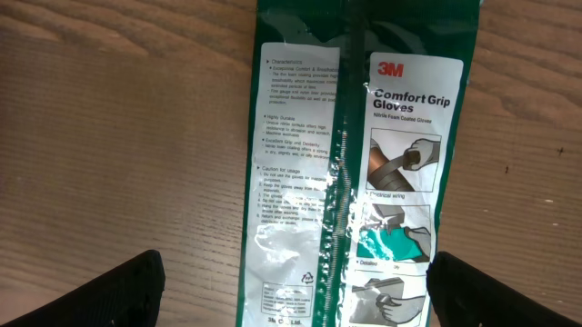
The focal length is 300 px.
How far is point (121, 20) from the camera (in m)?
0.19
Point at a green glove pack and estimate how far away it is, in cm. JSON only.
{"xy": [362, 60], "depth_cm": 18.0}
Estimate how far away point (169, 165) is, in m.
0.20
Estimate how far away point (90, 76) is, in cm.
19.8
